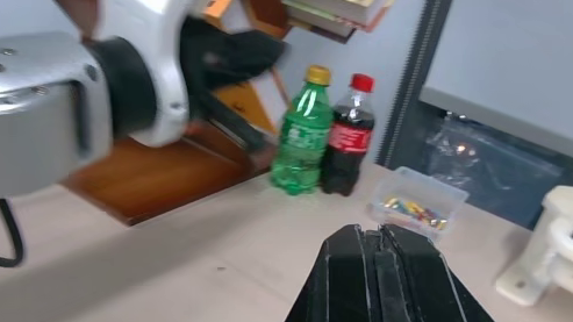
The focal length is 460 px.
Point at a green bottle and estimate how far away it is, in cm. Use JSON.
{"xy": [301, 129], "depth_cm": 55.2}
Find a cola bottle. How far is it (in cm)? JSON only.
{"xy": [351, 136], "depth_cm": 58.1}
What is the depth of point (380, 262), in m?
0.075
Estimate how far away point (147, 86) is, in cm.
23.4
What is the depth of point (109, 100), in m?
0.223
